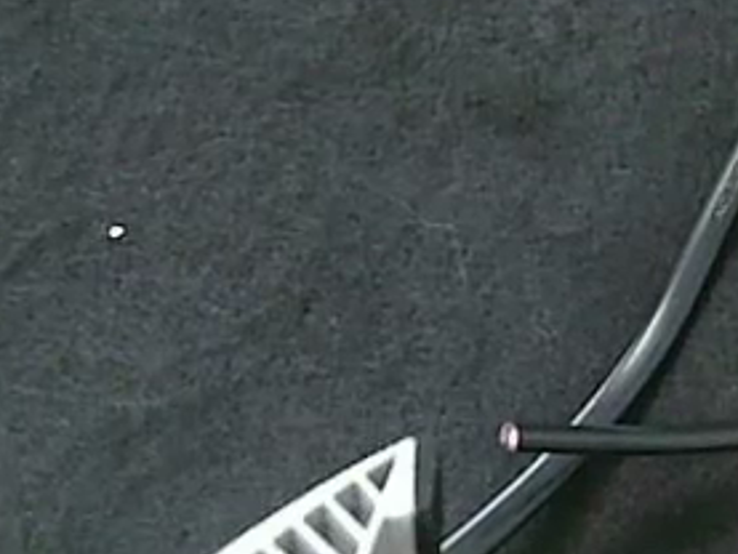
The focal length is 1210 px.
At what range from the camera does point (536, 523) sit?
0.159 metres

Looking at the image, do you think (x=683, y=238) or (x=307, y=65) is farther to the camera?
(x=307, y=65)

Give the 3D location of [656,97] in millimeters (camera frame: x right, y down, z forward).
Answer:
(41, -26, 171)

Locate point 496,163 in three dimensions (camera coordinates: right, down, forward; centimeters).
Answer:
(1.8, -1.6, 17.4)

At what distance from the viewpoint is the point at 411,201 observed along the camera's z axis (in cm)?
17.6

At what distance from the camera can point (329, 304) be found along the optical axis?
174 mm

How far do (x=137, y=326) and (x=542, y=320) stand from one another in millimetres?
59

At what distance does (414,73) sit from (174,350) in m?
0.054

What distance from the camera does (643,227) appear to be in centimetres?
16.7

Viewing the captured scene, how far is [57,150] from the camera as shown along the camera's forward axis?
0.191m

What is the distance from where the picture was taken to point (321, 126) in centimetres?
18.2

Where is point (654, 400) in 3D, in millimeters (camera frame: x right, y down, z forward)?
(38, 17, 160)

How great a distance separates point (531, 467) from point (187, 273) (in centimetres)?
5.8

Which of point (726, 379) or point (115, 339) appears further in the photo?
point (115, 339)

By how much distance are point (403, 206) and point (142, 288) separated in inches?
1.58

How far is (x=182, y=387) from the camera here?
176 mm

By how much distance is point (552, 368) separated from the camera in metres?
0.164

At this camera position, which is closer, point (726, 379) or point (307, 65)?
point (726, 379)

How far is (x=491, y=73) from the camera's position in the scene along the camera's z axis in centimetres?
17.8

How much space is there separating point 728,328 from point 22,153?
10.9 centimetres
